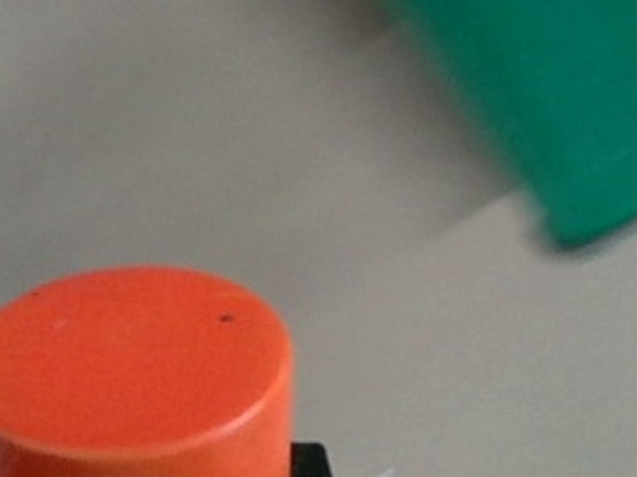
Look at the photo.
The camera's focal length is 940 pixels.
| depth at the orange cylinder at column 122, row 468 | 10.7 cm |
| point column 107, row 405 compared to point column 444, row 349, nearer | point column 107, row 405 |
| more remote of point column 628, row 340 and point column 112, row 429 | point column 628, row 340 |
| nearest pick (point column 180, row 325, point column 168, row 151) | point column 180, row 325 |
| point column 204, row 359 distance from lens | 12.3 cm |
